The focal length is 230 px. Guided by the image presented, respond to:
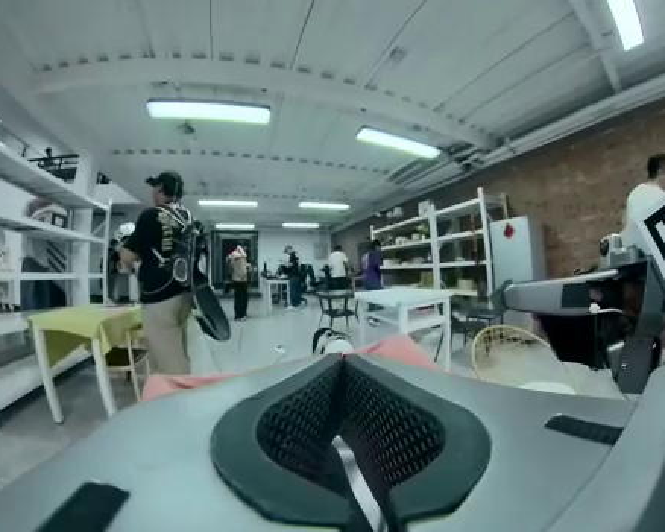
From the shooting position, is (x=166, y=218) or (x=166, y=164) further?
(x=166, y=164)

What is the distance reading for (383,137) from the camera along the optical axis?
2407mm

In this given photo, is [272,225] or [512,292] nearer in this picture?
[512,292]

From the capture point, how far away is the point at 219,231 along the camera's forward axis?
637.7 cm

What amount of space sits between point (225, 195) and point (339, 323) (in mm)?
3937

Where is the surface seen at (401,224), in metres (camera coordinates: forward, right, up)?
(4.339, 1.356, 0.808)

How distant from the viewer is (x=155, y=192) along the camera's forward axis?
4.364 feet

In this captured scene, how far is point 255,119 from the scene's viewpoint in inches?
77.41

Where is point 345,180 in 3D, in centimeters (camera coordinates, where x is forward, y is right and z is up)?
(457.2, 26.8, 178.9)

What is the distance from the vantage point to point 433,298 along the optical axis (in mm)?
1883

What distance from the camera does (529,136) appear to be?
211.9 cm

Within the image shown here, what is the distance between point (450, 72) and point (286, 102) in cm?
181.4

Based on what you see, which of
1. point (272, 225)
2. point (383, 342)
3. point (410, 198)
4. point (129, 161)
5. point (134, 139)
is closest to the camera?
point (383, 342)

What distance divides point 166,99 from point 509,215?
4.573 meters

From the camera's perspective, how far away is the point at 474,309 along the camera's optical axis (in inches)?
95.30

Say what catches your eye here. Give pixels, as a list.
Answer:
- dark strap (369, 509)

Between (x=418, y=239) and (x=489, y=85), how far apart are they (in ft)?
9.110

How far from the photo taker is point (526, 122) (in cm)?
231.0
